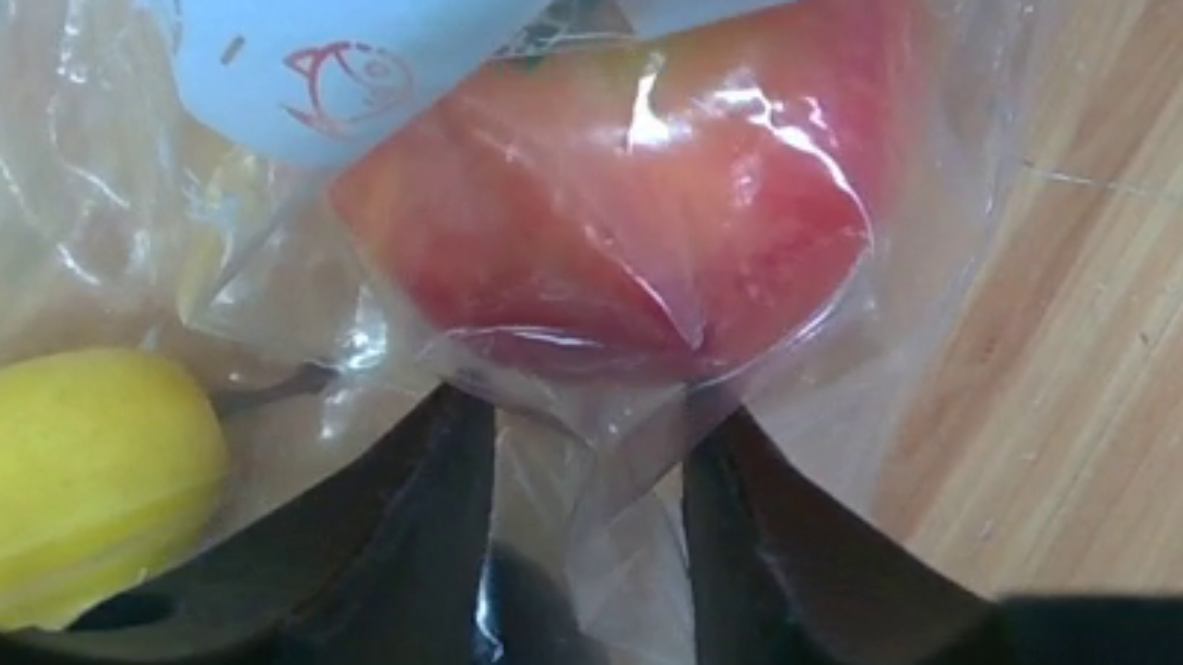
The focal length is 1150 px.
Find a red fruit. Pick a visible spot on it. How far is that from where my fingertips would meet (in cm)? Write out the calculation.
Where the fingertips would meet: at (586, 405), depth: about 14.9 cm
Red fruit: at (648, 210), depth: about 12.4 cm
Ahead = object depth - fingertip depth = 12.4 - 14.9 = -2.5 cm
Right of the fingertips: about 0.8 cm
Down from the fingertips: about -2.4 cm
Distance = sqrt(ahead^2 + right^2 + down^2) = sqrt((-2.5)^2 + 0.8^2 + (-2.4)^2) = 3.6 cm
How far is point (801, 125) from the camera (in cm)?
12.4
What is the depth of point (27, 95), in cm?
17.0
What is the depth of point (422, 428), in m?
0.122
